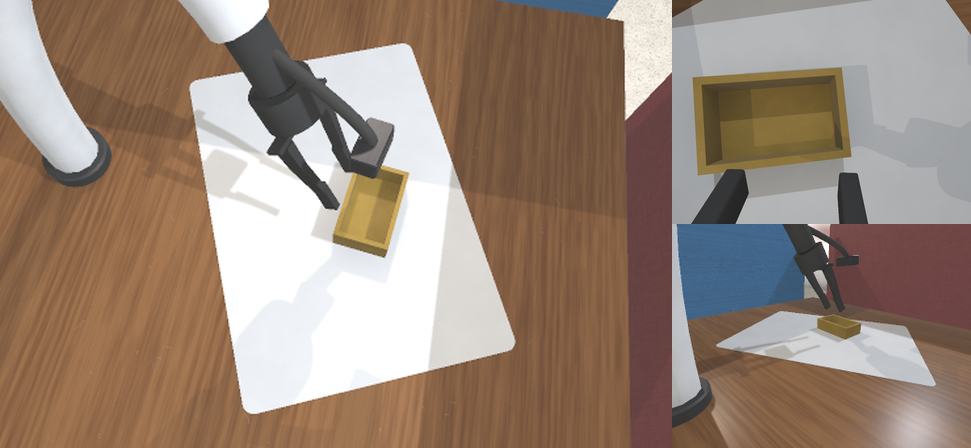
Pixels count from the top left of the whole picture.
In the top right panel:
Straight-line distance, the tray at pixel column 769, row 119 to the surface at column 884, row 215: 147 millimetres.
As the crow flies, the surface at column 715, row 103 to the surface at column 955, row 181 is 249 millimetres.
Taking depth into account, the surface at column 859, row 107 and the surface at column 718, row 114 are 134 millimetres apart.
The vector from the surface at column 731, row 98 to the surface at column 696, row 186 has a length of 86 millimetres.
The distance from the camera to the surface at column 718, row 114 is 179 millimetres.
